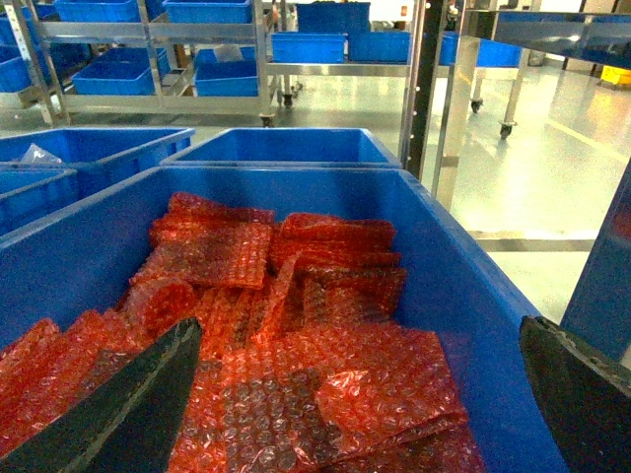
**which is deeper the surface at <388, 440> or the surface at <411, 264>
(a) the surface at <388, 440>
(b) the surface at <411, 264>**
(b) the surface at <411, 264>

**How far is the surface at <342, 293> from where the picture was taken?
(a) 0.426 m
(b) 0.238 m**
(a) 0.426 m

**Which one's further back, the surface at <265, 269> or the surface at <270, 352>?
(a) the surface at <270, 352>
(b) the surface at <265, 269>**
(b) the surface at <265, 269>

**please estimate depth for the surface at <331, 245>
(a) 0.465 m
(b) 0.868 m
(c) 0.249 m**
(a) 0.465 m

**Please compute the straight-line distance between the surface at <388, 440> and the surface at <331, 245>.
(a) 1.184 m
(b) 0.270 m
(c) 0.723 m
(d) 0.442 m**
(b) 0.270 m

**Estimate the camera's range to the surface at <158, 157>.
(a) 0.769 m
(b) 2.180 m
(c) 1.295 m**
(a) 0.769 m

**Estimate the true distance between the surface at <158, 157> and the surface at <270, 352>.
(a) 0.611 m
(b) 0.145 m
(c) 0.297 m**
(a) 0.611 m

